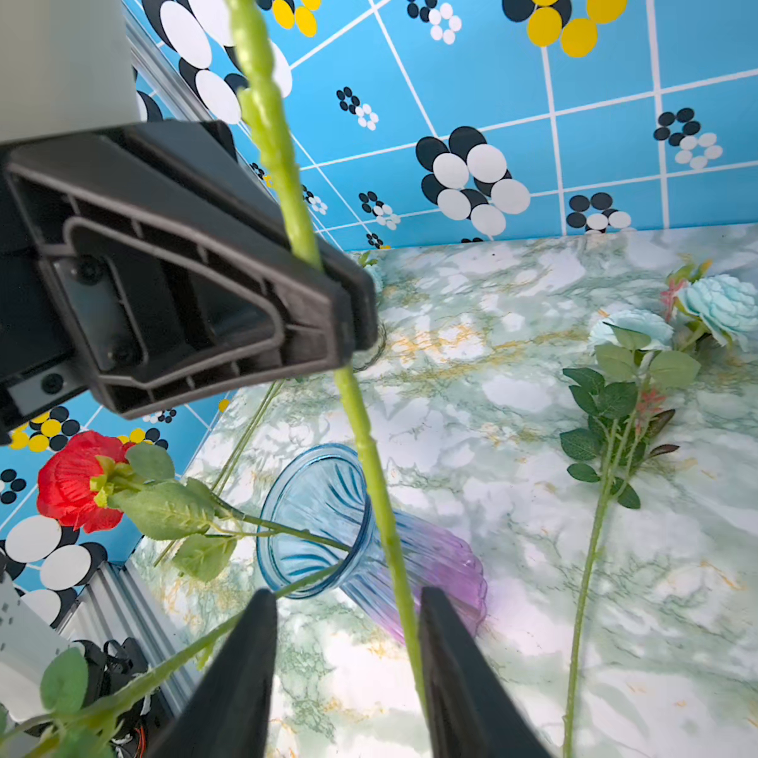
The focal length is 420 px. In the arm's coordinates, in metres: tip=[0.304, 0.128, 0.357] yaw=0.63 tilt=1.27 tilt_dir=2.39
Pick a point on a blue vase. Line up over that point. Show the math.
Blue vase: at (331, 496)
Going straight down, the gripper lands at: (580, 743)
Error right in the image ≈ -0.096 m
Error up in the image ≈ 0.121 m
Image right, in the arm's axes = (cos(yaw), sin(yaw)) = (cos(0.63), sin(0.63)) = (0.808, 0.589)
Image up, in the arm's axes = (-sin(yaw), cos(yaw)) = (-0.589, 0.808)
Move = error right × image right + error up × image up = -0.096 × (0.808, 0.589) + 0.121 × (-0.589, 0.808) = (-0.149, 0.041) m
Goal = tip + move = (0.304, 0.128) + (-0.149, 0.041) = (0.155, 0.169) m
Distance to move = √((-0.149)² + 0.041²) = 0.155 m
Lined up to begin with (within 0.02 m)? 0.155 ≥ 0.02, so no
